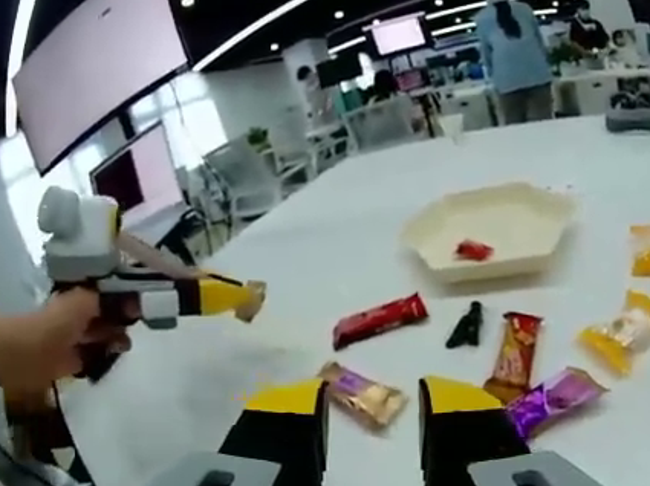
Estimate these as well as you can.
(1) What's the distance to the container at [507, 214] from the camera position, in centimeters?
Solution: About 38.0 cm
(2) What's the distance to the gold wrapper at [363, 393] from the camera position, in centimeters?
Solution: About 21.9 cm
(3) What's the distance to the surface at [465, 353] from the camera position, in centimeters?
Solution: About 23.1 cm
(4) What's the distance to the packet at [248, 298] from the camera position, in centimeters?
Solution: About 27.3 cm
